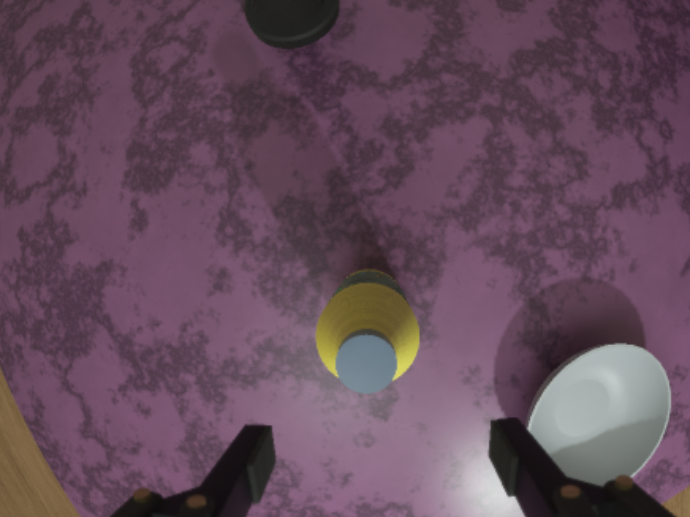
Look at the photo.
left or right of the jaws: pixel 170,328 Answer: Pretty sure it's left.
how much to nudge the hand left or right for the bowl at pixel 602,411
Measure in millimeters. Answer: Approximately 237 millimeters to the right.
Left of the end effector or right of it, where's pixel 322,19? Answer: Pixel 322,19? left.
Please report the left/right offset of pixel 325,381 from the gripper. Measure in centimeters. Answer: Approximately 5.0 centimeters to the left.
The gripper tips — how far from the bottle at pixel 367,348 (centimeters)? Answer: 7.3 centimeters, roughly.
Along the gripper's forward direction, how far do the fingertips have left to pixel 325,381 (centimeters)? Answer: About 25.0 centimeters.
